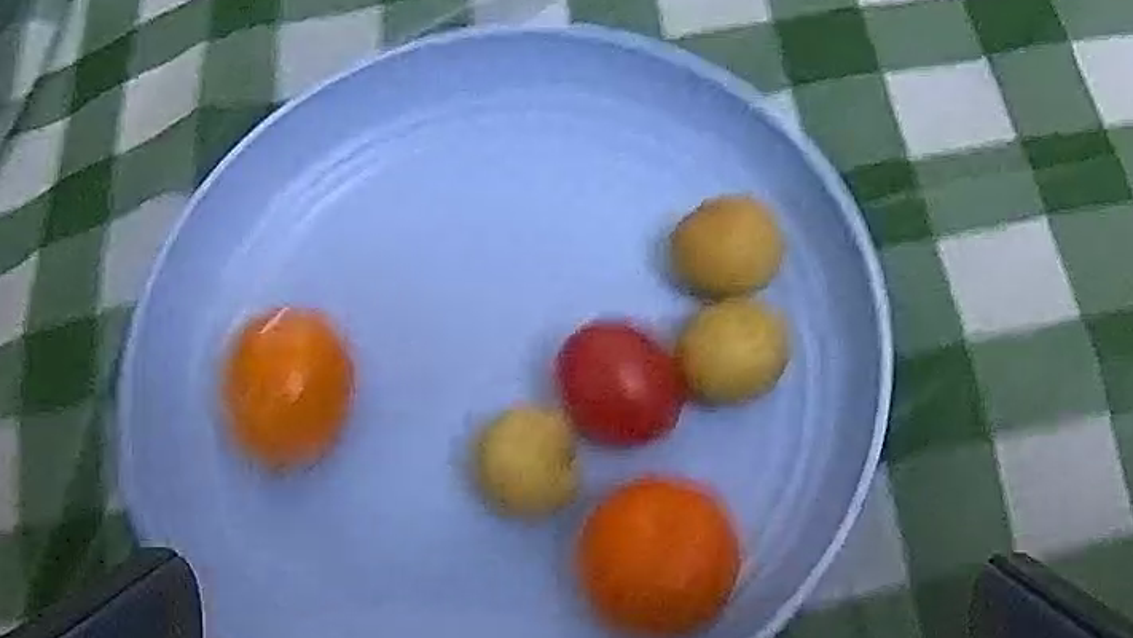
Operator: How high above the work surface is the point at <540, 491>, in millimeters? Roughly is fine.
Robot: 18mm.
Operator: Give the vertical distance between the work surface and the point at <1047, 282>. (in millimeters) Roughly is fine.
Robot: 0mm.
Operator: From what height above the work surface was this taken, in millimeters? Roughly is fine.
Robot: 286mm.
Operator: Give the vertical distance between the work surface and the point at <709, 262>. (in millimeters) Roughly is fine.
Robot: 18mm.
